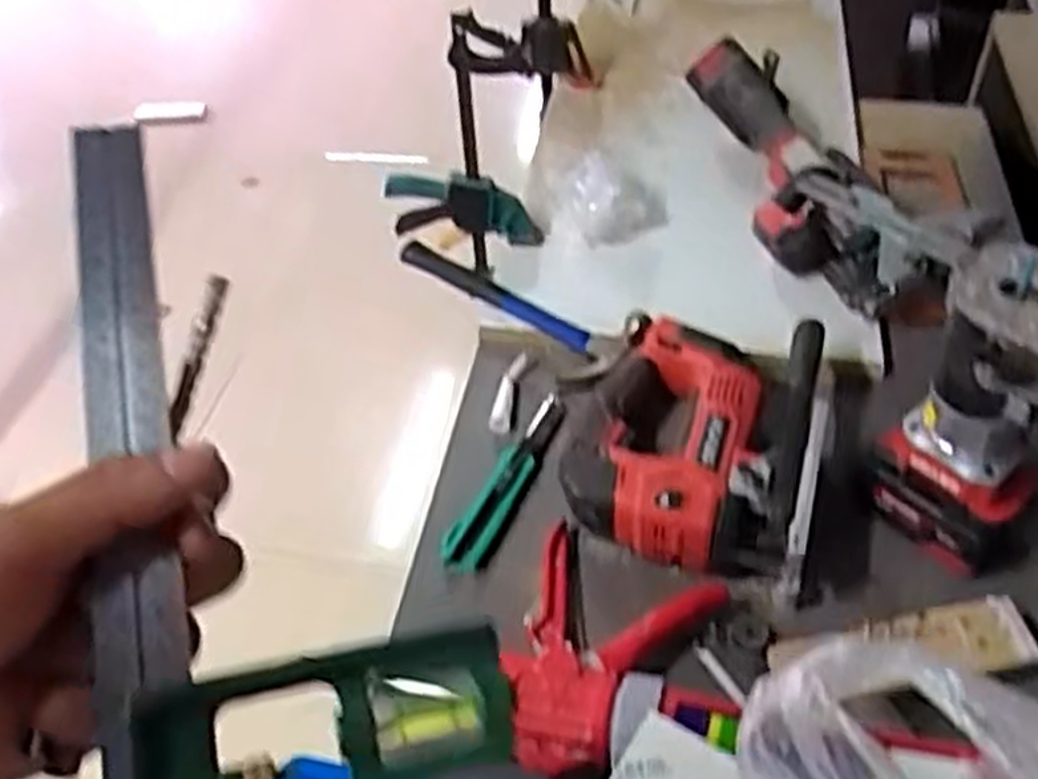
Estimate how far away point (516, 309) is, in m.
0.993
